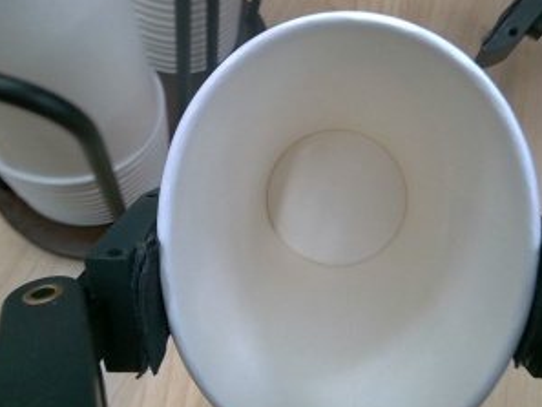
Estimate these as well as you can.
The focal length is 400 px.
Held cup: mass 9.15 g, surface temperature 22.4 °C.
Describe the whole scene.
A dark gripper holds an empty white cup, seen from above so that its round bottom is visible. Behind it, stacks of white cups stand in a dark holder. The surface below looks like light wood.

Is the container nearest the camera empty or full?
Empty

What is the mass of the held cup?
9.15 g

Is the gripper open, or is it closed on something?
The gripper is closed around a white cup.

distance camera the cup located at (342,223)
5.5 inches

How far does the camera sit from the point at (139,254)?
2.8 inches

